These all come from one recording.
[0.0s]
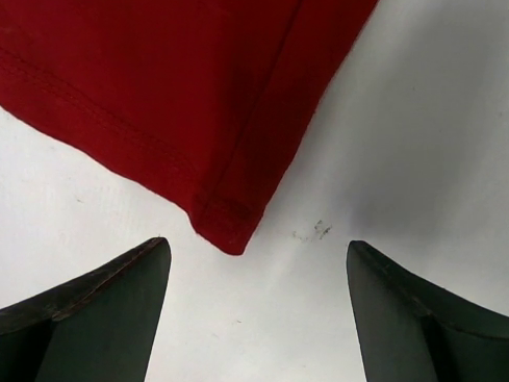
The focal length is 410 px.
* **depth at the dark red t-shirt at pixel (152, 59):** 13.8 cm
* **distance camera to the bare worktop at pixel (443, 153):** 12.3 cm
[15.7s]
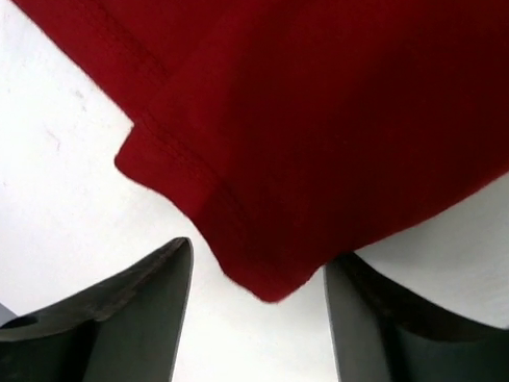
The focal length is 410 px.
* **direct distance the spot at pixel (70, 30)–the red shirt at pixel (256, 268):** 10.2 cm
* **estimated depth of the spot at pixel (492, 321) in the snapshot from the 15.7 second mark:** 13.7 cm
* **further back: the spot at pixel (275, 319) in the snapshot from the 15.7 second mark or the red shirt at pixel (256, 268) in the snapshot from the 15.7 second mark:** The spot at pixel (275, 319) in the snapshot from the 15.7 second mark
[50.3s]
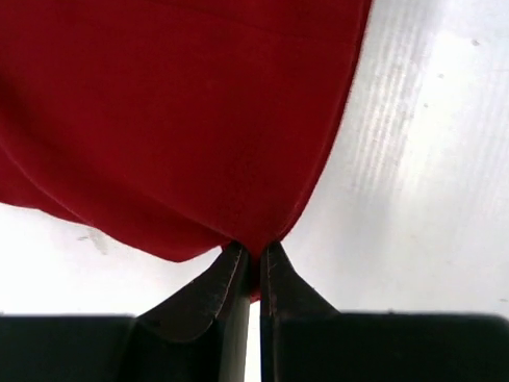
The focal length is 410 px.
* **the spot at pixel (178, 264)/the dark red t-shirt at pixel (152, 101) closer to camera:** The dark red t-shirt at pixel (152, 101)
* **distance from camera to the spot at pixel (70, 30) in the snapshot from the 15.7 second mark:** 13.3 cm
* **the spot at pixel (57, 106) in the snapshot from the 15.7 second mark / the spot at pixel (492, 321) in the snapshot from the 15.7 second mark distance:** 18.0 cm
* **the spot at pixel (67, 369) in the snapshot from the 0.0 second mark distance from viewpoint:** 7.9 cm
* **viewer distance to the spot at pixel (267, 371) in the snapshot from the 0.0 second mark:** 23.2 cm
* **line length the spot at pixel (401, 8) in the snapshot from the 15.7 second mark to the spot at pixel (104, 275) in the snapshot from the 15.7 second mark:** 19.4 cm
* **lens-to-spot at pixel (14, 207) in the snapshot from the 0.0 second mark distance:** 22.2 cm
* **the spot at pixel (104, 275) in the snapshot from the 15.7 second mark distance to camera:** 22.2 cm
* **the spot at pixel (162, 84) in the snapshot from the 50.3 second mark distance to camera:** 18.9 cm
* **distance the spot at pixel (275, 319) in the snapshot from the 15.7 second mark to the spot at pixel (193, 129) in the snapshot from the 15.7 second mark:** 9.9 cm
